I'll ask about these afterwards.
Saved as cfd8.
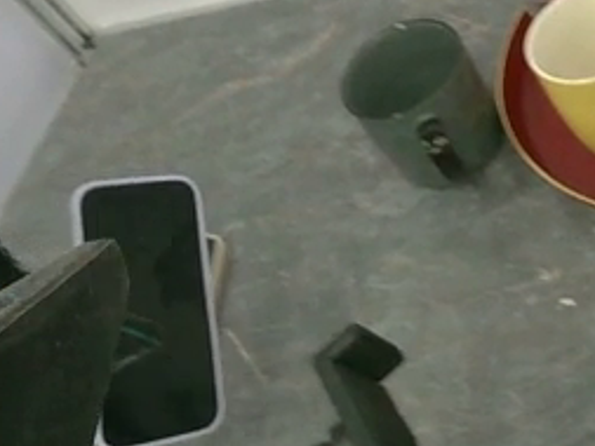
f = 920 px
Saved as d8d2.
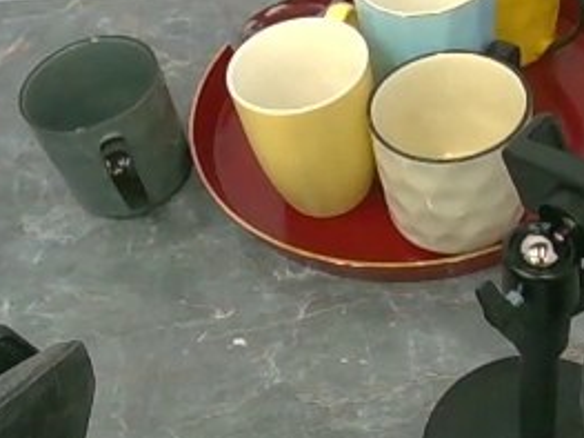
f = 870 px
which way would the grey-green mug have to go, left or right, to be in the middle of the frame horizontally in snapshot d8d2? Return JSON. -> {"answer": "right"}
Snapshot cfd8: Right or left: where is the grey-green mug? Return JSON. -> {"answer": "right"}
